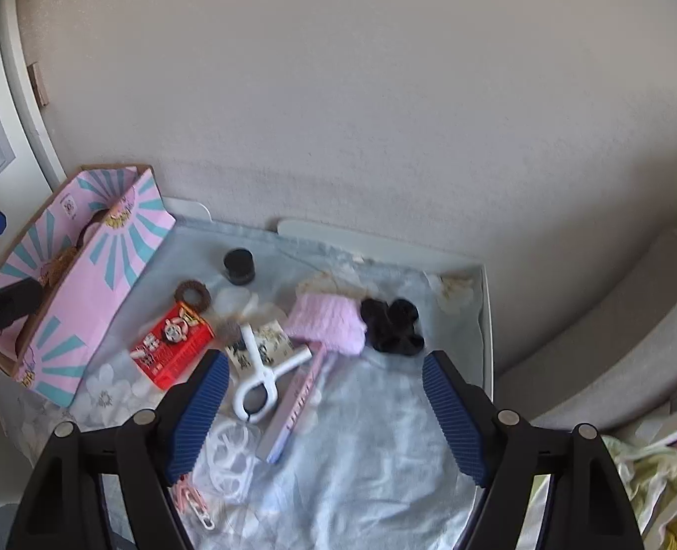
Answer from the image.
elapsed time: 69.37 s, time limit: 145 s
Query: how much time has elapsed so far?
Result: 69.37 s have elapsed so far.
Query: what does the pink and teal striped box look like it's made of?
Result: cardboard, by the look of it
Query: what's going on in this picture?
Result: a two-fingered gripper is held over a tray lined with pale blue floral cloth, with a red packet, a white clip-like thing, a fuzzy pink item and other small bits on it, and a pink and teal striped box to the left.
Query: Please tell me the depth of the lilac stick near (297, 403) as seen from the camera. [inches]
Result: 10.1 in.
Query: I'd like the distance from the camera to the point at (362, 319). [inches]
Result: 11.8 in.
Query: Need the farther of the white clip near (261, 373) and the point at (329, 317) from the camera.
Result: The point at (329, 317).
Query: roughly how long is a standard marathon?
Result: a marathon is about 42.2 kilometres long.
